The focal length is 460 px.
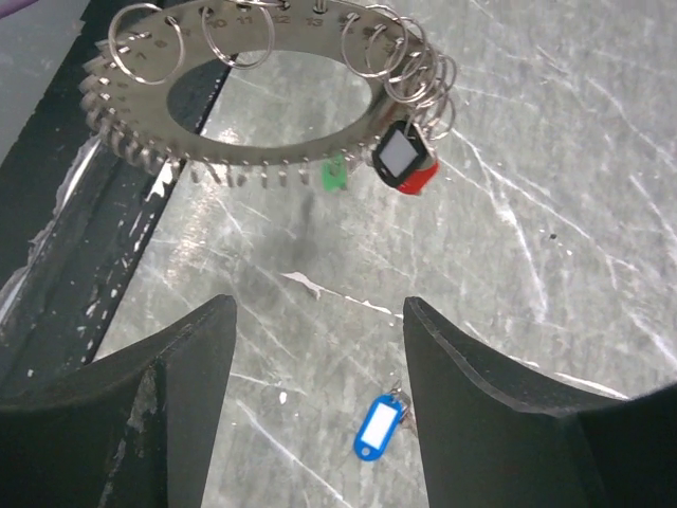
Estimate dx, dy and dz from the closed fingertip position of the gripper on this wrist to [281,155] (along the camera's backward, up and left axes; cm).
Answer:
(-3.8, 5.8, 1.6)

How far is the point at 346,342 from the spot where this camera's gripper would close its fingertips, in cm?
20.2

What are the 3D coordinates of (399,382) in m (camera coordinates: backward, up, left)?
(-0.344, -0.096, -0.045)

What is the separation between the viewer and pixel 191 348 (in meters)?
0.106

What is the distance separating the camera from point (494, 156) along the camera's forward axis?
1.317ft

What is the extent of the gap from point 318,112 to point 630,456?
37.5 cm

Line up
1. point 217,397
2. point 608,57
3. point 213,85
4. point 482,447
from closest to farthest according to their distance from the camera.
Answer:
point 482,447
point 217,397
point 213,85
point 608,57

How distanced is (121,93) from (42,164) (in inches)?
9.45

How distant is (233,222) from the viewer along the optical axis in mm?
355

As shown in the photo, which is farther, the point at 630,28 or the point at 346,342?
the point at 630,28

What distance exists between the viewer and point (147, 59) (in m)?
0.144

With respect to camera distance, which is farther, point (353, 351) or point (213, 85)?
point (213, 85)

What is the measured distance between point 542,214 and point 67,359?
38.7 cm

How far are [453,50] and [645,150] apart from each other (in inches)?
7.97

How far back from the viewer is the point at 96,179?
0.344m

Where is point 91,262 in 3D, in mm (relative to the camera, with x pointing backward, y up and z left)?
(-331, -7, 180)

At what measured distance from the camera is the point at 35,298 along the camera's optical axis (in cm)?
31.9

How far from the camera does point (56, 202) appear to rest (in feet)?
1.093

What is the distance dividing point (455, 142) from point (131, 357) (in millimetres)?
358

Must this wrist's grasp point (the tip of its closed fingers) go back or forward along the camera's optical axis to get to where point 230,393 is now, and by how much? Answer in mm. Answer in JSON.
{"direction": "forward", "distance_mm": 176}

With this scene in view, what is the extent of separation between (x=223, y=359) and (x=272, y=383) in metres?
0.205

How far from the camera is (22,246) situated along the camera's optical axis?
0.323 m

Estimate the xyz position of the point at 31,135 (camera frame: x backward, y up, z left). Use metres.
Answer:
(-0.343, 0.090, 0.234)

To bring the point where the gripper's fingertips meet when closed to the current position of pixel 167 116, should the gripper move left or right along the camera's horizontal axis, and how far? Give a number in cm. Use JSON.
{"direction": "left", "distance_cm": 5.3}

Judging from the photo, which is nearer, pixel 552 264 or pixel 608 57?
pixel 552 264

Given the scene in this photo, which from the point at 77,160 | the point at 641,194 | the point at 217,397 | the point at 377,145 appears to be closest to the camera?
the point at 217,397

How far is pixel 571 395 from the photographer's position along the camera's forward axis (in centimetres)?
7.5
